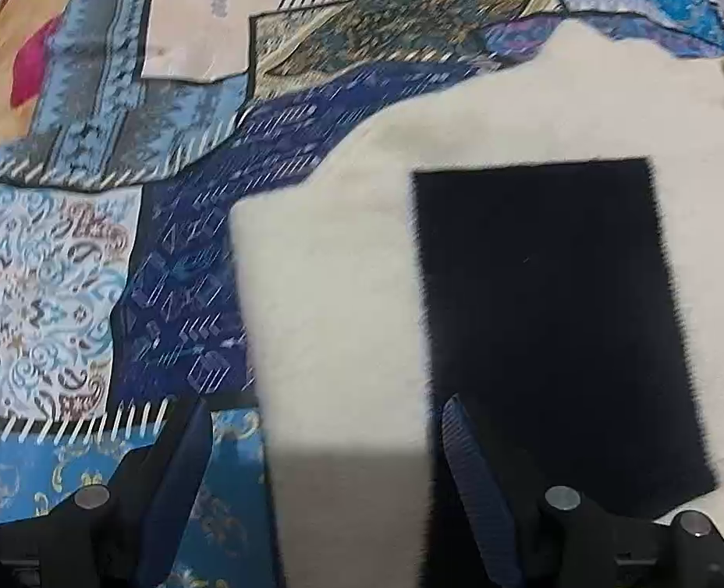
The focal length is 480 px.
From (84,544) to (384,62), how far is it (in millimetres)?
257

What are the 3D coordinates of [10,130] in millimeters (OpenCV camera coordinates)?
(-274, -129, 287)

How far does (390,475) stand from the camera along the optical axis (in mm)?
137

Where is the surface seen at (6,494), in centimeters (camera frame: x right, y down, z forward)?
(-17.2, 10.0, 17.2)

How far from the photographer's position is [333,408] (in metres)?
0.144

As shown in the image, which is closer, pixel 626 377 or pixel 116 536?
pixel 116 536

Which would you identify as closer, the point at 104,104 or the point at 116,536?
the point at 116,536

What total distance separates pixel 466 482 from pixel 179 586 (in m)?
0.123

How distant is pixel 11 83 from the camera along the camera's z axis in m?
0.310

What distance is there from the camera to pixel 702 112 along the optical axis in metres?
0.198

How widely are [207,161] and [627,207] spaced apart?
205 millimetres

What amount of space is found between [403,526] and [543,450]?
5.0 cm

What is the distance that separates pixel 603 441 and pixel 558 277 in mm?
61

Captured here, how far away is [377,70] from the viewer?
235mm

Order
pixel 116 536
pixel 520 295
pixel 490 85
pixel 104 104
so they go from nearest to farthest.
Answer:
pixel 116 536, pixel 520 295, pixel 490 85, pixel 104 104

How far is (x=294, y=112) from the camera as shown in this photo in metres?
0.229

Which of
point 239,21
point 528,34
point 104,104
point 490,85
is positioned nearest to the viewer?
point 490,85

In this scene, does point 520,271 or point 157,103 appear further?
point 157,103

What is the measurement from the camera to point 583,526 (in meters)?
0.071

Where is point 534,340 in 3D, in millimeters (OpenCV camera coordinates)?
(59, 16, 158)

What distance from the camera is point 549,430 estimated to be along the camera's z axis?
0.143m

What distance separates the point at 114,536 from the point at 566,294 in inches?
6.19

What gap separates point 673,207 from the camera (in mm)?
167
